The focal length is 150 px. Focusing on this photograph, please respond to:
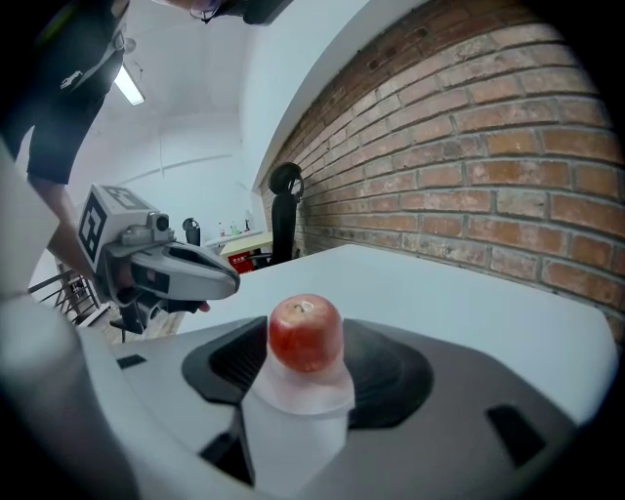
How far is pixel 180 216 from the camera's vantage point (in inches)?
67.14

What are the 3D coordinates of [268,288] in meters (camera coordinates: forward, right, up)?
(0.362, -0.105, -0.102)

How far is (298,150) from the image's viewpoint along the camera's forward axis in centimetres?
82.6

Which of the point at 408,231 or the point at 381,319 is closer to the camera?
the point at 381,319

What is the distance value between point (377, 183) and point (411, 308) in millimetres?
384

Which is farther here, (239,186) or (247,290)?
(239,186)

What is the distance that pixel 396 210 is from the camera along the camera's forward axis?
39.6cm

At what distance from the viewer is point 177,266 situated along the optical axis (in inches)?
3.82

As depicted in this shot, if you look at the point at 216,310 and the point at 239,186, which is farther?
the point at 239,186

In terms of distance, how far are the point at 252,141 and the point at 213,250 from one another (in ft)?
4.45

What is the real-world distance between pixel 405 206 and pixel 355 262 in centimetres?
21.9

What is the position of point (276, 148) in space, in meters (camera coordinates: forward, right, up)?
(0.969, -0.242, 0.743)

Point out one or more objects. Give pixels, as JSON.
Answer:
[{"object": "apple", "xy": [305, 333]}]

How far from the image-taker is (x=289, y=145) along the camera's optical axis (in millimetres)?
899

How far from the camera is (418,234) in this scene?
0.35 meters

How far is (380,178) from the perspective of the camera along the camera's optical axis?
0.41m

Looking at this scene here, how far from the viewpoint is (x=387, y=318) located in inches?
8.25

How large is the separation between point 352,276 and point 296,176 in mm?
608
